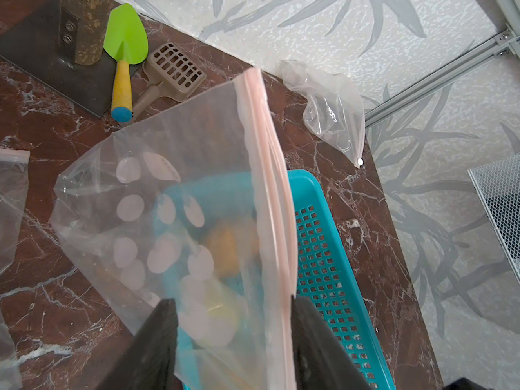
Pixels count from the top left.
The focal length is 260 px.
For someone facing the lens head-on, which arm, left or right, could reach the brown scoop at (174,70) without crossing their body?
right
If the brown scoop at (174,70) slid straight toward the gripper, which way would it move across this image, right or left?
right
